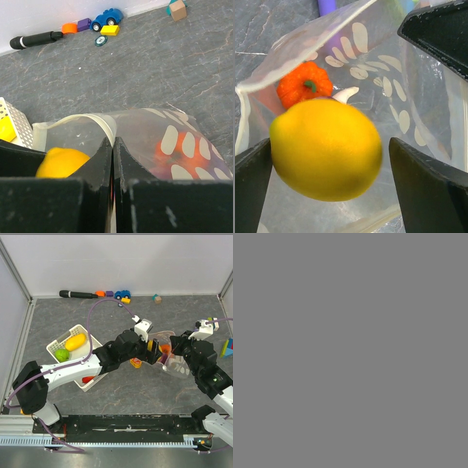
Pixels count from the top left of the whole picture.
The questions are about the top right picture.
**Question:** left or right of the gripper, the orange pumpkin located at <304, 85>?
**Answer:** Left

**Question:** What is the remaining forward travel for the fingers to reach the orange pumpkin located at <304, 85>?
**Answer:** 14.3 centimetres

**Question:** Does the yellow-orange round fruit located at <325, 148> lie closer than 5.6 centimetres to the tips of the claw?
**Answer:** Yes

